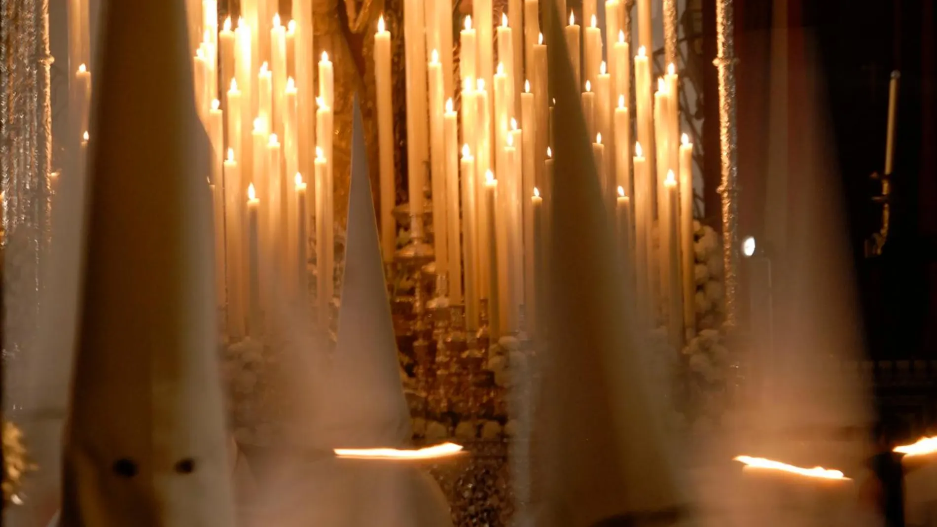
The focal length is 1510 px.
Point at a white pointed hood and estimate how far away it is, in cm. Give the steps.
Position in the image: (363, 332)
Edge pixels: (357, 101), (365, 446)
Span in the image = sqrt((365 - 357)^2 + (446 - 101)^2) = 345 px
Physical span ≈ 73.9 cm
Depth = focal length * physical span / span in the image = 1510 * 73.9 / 345 = 323.4 cm
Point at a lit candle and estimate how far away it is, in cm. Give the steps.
Position in the image: (385, 137)
Edge pixels: (381, 15), (389, 260)
Span in the image = sqrt((389 - 381)^2 + (260 - 15)^2) = 245 px
Physical span ≈ 62.9 cm
Depth = focal length * physical span / span in the image = 1510 * 62.9 / 245 = 387.7 cm
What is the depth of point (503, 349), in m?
3.776
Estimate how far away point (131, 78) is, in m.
2.491
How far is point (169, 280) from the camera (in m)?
2.475
